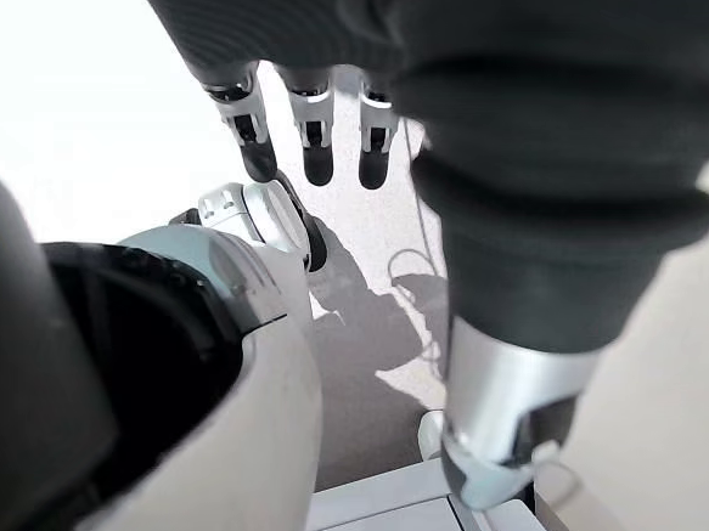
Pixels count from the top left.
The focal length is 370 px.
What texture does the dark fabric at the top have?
The dark fabric at the top has a ribbed texture.
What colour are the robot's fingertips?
The robot's fingertips are black.
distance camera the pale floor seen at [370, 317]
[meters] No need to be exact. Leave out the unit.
0.75
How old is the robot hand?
Can't tell from the photo.
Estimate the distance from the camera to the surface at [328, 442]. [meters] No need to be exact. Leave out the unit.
0.75
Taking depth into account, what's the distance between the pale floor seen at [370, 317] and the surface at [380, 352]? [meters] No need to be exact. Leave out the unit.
0.08
